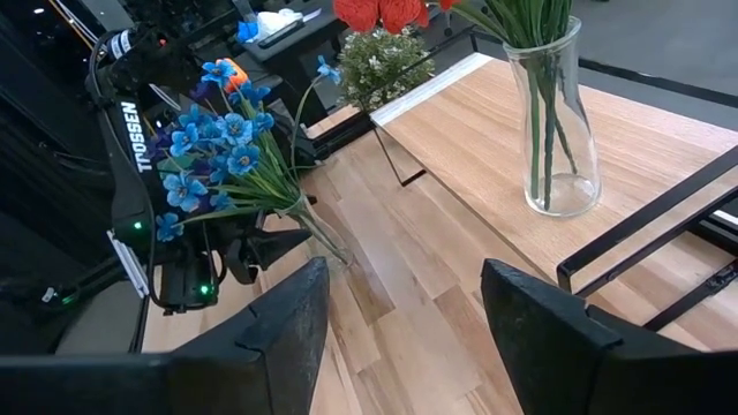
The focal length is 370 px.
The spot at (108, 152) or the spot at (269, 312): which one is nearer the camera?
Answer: spot at (269, 312)
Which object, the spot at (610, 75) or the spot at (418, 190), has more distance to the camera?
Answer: spot at (610, 75)
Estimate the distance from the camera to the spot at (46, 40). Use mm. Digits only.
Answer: 2779
